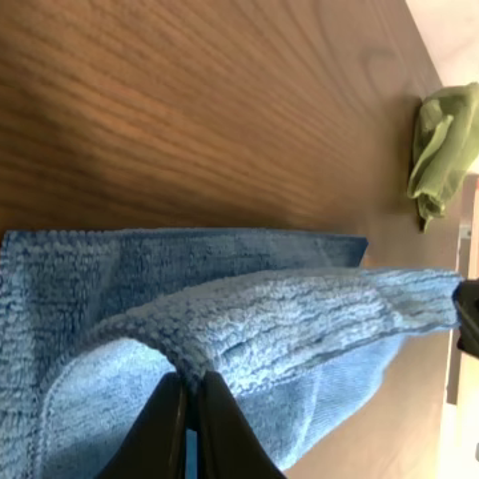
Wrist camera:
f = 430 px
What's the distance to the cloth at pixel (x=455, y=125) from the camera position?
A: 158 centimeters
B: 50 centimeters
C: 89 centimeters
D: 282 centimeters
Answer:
B: 50 centimeters
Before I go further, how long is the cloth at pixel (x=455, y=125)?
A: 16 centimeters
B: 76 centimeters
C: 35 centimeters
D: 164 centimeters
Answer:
A: 16 centimeters
